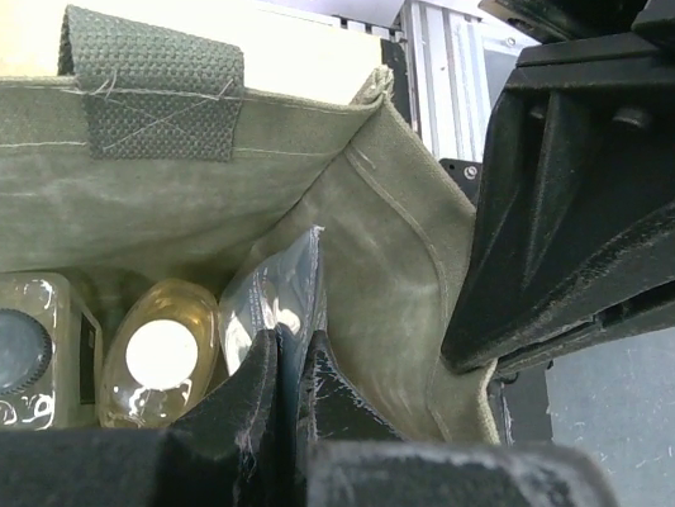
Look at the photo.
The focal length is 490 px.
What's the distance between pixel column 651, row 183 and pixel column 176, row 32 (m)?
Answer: 0.114 meters
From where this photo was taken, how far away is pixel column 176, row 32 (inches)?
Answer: 4.8 inches
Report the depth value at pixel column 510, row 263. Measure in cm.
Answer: 13.1 centimeters
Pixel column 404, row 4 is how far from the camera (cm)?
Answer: 58.3 centimeters
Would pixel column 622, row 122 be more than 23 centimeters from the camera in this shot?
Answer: nope
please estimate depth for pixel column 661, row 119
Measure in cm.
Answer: 10.1 centimeters
